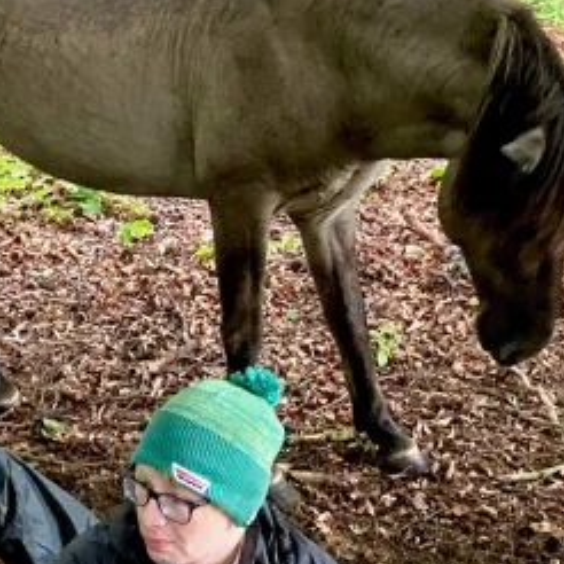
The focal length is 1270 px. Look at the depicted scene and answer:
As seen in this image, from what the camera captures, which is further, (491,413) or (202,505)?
(491,413)

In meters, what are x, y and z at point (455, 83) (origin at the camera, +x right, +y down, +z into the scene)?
(0.52, -0.59, 3.74)

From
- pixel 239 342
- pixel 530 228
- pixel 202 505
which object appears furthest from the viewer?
pixel 239 342

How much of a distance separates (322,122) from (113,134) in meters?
0.80

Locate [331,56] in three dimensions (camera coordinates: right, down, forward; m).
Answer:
(0.15, -0.71, 3.94)

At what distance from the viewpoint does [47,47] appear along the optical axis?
4335 millimetres

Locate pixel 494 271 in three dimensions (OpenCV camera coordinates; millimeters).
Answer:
(638, -32, 3815)

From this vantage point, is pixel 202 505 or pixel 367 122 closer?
pixel 202 505

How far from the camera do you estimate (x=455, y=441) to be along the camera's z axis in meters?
4.63

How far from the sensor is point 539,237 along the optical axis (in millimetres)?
3666

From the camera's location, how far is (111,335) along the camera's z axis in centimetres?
527

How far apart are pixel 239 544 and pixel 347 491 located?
1.90 meters

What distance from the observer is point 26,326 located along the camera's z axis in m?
5.34

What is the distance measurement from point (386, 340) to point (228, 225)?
1.29 metres

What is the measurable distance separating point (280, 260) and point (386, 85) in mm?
2222

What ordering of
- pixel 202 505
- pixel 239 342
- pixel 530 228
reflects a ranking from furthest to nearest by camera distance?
pixel 239 342
pixel 530 228
pixel 202 505

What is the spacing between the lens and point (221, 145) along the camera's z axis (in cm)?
416

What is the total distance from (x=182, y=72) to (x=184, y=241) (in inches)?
77.4

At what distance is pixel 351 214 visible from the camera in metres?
4.59

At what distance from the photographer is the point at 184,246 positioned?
6.06 metres

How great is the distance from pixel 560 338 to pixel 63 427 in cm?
202

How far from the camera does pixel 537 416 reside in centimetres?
476
